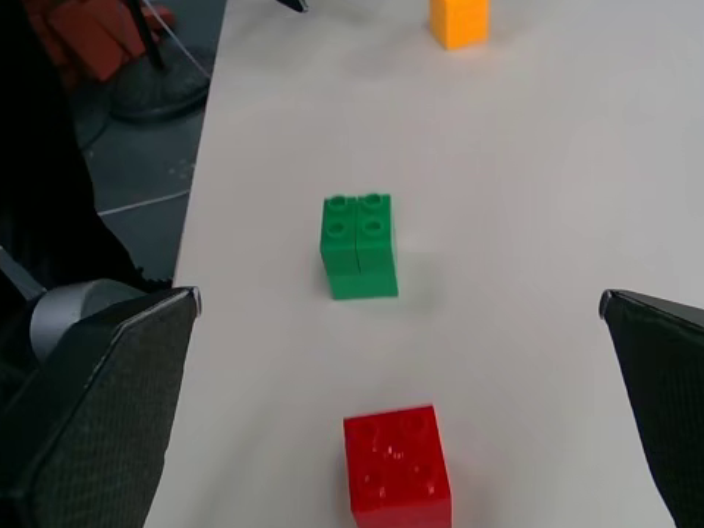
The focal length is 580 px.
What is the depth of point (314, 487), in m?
0.209
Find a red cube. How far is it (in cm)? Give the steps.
Location: (398, 480)
Edge pixels: (349, 481), (445, 467)
Span in the image = √((445 - 349)² + (481 - 467)²) = 97 px
Real span ≈ 2.9 cm
Depth = focal length · real span / span in the image = 580 · 2.9 / 97 = 17.3 cm
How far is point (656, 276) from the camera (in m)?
0.253
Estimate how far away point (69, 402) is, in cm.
6.1
